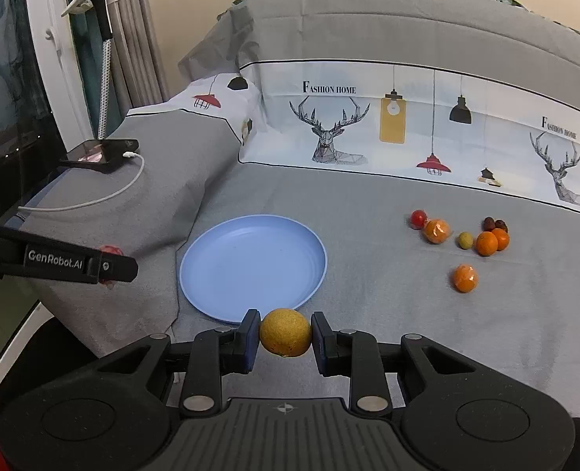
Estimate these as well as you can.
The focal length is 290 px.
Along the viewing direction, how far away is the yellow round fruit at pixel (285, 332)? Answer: roughly 125 millimeters
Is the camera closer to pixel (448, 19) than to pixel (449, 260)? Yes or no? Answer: no
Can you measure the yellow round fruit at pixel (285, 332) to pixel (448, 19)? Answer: roughly 751 millimeters
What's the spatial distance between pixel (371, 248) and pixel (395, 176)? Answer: roughly 232 millimeters
